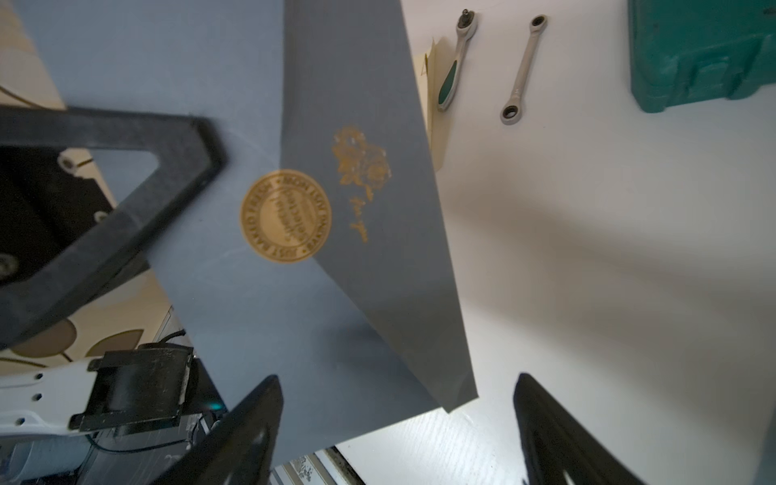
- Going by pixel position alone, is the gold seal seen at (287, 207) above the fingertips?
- yes
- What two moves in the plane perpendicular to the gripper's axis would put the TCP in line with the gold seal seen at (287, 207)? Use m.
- 0.035 m left; 0.057 m up
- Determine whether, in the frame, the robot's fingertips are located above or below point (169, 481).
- above
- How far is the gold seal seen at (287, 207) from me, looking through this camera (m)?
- approximately 0.088 m
